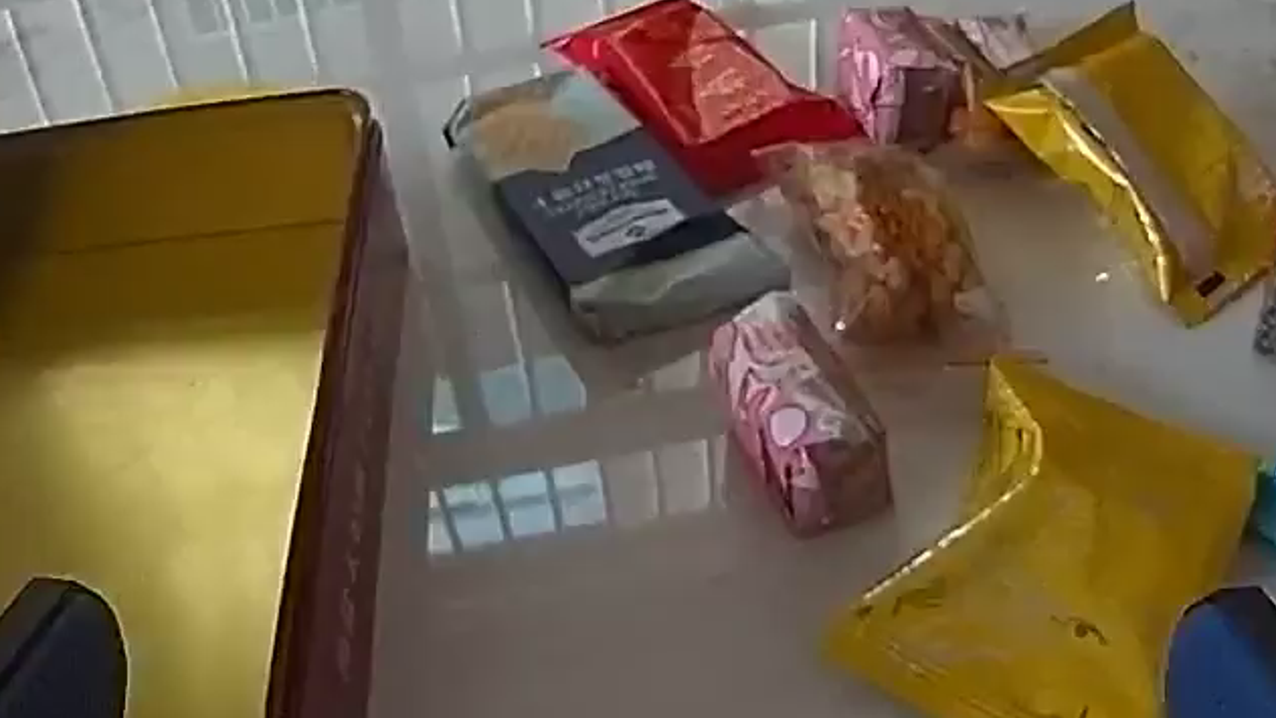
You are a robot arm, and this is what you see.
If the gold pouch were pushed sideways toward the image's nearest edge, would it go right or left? Right.
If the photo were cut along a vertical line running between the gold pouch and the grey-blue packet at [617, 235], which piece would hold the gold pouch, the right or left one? Right.
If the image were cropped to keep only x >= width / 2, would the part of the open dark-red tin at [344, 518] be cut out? Yes.
